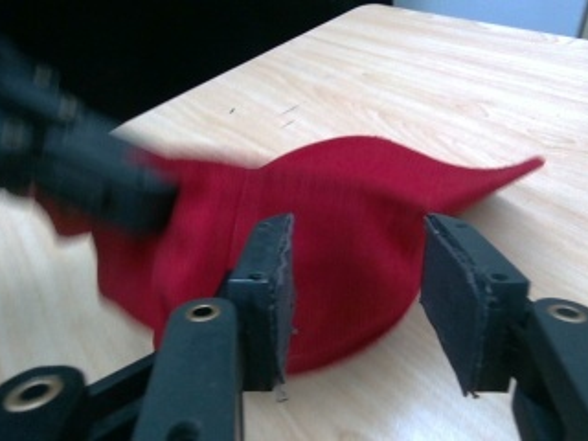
Input: Ranking the point at (236, 212) and the point at (388, 401) by distance from the camera, which comes out farther?
1. the point at (236, 212) 2. the point at (388, 401)
Output: 2
Input: Answer this for the image: the point at (107, 348) closer to the camera than the point at (304, 118)?
1. Yes 2. No
Output: 1
Input: What's the depth to the point at (199, 254)?
1. 0.25 m 2. 0.08 m 3. 0.14 m
Output: 3
Input: Now find how far the point at (236, 212) is from the point at (33, 296).
1. 0.47 m 2. 0.11 m 3. 0.23 m
Output: 3
Input: As seen in the photo, which lies farther from the camera: the point at (33, 296) or the point at (375, 124)?
1. the point at (33, 296) 2. the point at (375, 124)
Output: 2
Input: How far is the point at (375, 124) to the point at (388, 401)?
1. 1.01 m 2. 0.25 m 3. 0.50 m
Output: 2
Input: Tell me the distance between the point at (304, 118) and the point at (199, 254).
1. 1.40 m 2. 3.07 m 3. 0.64 m 4. 0.29 m
Output: 4
